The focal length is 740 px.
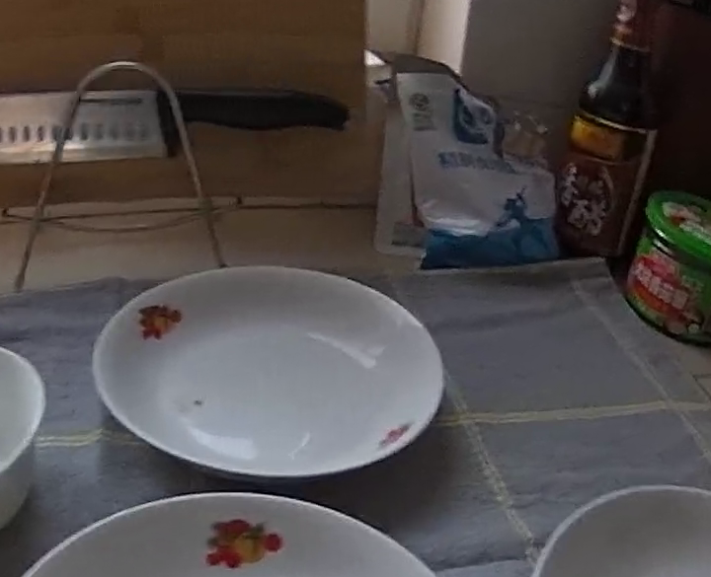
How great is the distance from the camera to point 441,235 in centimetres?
55.0

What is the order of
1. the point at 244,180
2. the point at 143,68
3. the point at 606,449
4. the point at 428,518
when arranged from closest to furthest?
1. the point at 428,518
2. the point at 606,449
3. the point at 143,68
4. the point at 244,180

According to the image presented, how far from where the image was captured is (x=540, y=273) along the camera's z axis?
1.813 ft

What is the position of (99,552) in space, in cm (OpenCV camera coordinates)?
(-10.1, 10.2, 26.3)

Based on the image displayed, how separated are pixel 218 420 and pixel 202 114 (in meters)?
0.217

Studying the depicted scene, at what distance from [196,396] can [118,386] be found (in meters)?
0.045

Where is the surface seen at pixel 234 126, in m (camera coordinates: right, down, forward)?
(-0.080, -0.112, 0.488)

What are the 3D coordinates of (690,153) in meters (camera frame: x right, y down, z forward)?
(0.280, -0.123, 0.567)

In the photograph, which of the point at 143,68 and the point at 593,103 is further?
the point at 593,103

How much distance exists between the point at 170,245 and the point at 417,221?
0.621 ft

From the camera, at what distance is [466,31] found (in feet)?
1.942

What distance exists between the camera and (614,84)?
0.529 metres

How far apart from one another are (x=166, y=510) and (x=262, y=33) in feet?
1.130

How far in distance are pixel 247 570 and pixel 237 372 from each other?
0.478 feet

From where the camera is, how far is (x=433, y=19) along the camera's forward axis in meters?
0.650

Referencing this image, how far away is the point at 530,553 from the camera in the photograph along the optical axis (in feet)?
1.058

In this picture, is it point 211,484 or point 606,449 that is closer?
point 211,484

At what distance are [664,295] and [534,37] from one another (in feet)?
0.811

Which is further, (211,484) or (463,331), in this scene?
(463,331)

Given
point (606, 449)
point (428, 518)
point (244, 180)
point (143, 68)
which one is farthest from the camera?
point (244, 180)

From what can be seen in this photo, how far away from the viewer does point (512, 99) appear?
628mm

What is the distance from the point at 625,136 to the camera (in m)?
0.533

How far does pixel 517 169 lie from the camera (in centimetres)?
57.0
